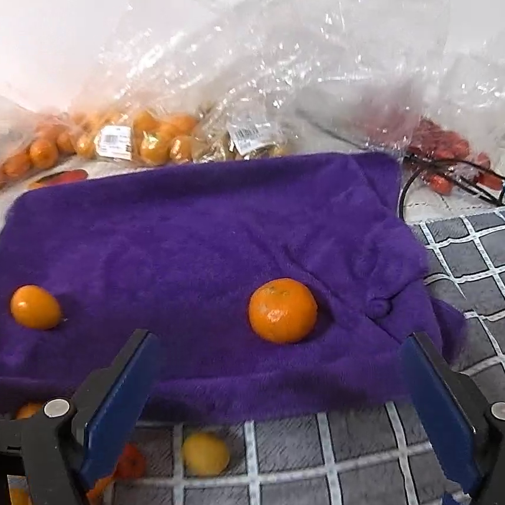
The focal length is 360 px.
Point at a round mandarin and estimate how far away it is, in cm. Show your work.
Position in the image: (283, 311)
Opposite edges: (247, 311), (318, 311)
Size in pixels = 318 - 247 = 71 px
Physical size ≈ 4.3 cm
Distance from the camera = focal length · physical size / size in pixels = 360 · 4.3 / 71 = 21.8 cm
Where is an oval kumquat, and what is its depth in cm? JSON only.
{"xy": [35, 307], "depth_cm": 21.1}
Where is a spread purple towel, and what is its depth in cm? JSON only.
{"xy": [203, 227], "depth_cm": 30.0}
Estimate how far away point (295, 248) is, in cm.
28.0
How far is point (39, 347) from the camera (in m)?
0.212
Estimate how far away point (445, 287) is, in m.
0.247
